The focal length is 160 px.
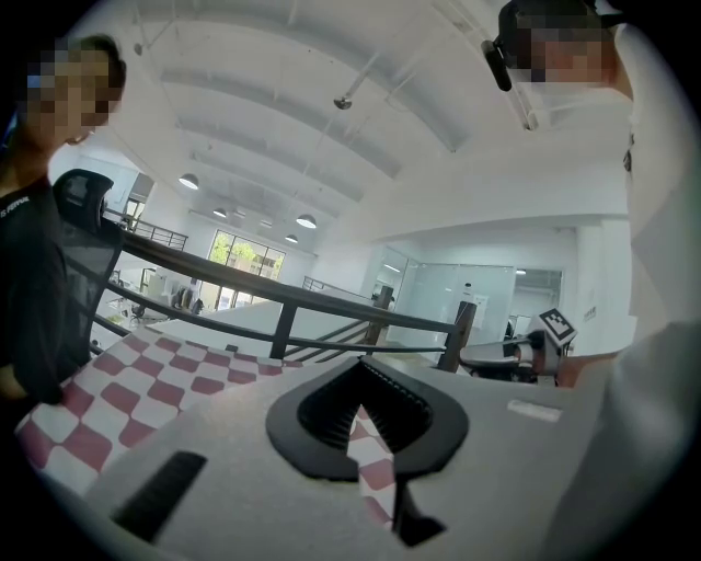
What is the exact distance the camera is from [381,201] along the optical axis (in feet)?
12.03

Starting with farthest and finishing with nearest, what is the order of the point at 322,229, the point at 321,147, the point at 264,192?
the point at 322,229 > the point at 264,192 > the point at 321,147

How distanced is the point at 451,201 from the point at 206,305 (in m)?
7.81

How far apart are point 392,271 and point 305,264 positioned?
3.41 m

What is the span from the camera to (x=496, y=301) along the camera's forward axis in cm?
284.9

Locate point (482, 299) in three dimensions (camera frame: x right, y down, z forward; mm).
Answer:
(2846, 438, 3130)

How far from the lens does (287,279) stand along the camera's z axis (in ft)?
20.06

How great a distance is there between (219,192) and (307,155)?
410.7cm

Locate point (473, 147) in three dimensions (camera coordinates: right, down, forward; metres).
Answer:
(1.841, -2.038, 1.805)

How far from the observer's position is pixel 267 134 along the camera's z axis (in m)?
2.85

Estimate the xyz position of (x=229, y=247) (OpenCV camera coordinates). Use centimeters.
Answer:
(-464.9, -123.3, 532.8)

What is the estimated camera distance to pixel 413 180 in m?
2.88

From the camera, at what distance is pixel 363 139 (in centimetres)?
274.9

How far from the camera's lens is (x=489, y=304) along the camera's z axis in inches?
117.21

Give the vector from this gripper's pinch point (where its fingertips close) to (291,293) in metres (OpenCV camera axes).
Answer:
(-0.269, 0.003, 0.568)

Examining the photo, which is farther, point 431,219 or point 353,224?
point 353,224

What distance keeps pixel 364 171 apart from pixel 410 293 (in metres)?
3.64

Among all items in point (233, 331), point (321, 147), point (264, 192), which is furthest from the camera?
point (264, 192)

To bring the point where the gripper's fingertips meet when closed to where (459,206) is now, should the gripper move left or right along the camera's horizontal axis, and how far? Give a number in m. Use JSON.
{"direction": "right", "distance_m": 1.412}

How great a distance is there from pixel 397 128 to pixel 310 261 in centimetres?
514.6

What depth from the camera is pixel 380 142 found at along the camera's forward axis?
2.72 meters

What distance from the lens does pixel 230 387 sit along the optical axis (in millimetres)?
357

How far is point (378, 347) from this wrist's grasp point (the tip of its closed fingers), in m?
0.97

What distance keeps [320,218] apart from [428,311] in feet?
16.26

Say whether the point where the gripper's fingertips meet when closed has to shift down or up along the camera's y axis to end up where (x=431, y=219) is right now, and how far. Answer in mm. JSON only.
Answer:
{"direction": "up", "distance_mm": 963}

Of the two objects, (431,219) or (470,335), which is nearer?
(431,219)
